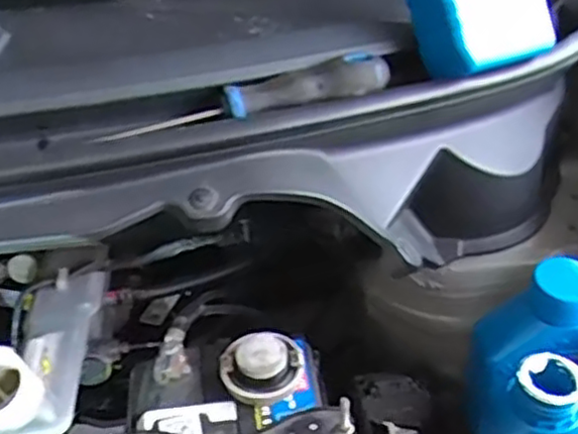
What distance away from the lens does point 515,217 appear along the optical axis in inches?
20.38

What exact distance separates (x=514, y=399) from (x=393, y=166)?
0.594 ft

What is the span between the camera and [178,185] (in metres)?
0.391

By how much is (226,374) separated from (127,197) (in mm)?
140

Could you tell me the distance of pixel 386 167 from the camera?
0.480 m

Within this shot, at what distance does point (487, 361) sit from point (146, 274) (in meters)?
0.376

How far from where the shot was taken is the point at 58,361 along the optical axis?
0.497 metres

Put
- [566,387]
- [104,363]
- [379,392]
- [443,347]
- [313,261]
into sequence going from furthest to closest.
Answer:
[313,261] → [104,363] → [443,347] → [379,392] → [566,387]

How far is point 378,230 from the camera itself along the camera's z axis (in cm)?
45.2

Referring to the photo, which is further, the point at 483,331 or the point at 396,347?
the point at 396,347

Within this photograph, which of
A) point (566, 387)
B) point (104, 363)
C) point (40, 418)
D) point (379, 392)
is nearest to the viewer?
point (566, 387)

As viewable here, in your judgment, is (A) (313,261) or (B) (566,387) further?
(A) (313,261)

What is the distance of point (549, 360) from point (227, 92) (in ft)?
0.763

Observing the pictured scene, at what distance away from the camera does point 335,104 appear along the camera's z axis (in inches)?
15.88

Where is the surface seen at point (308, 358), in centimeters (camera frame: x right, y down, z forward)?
(1.3, 9.8, 48.0)

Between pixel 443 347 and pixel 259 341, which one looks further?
pixel 443 347

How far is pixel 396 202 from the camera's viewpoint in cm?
47.7

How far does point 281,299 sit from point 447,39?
0.466 meters

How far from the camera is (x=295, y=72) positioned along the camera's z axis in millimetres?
397

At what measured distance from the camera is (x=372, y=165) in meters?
0.474

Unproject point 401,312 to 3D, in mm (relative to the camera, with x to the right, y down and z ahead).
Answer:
(94, 80, 577)

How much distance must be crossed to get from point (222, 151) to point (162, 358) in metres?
0.156

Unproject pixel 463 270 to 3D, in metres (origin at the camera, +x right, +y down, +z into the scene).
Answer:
(0.135, 0.042, 0.534)
